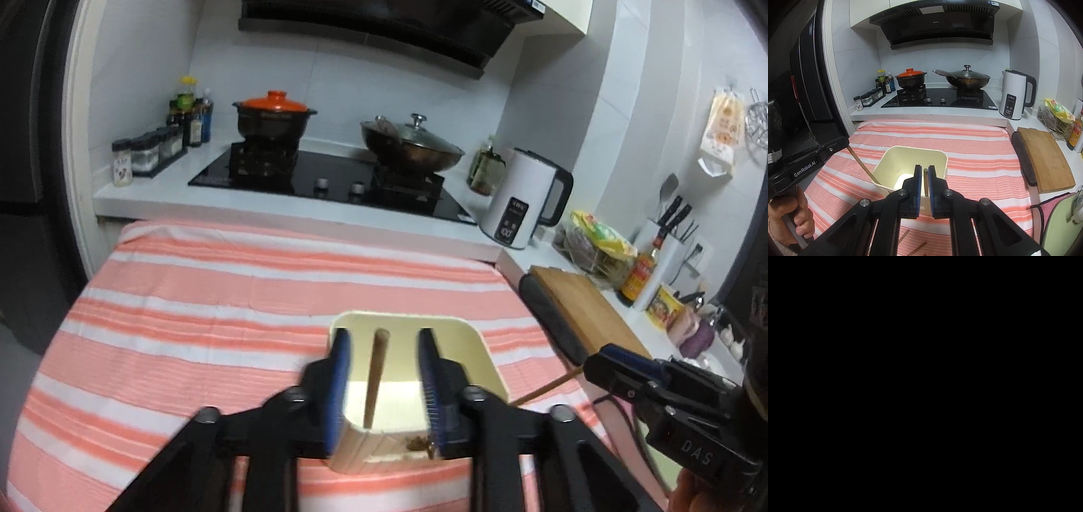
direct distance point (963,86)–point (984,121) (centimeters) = 27.2
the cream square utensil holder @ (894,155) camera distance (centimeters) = 33.1
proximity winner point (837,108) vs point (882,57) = point (837,108)
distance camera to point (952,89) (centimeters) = 94.2
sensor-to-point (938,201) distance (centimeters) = 7.1
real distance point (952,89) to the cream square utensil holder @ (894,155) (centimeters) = 82.0
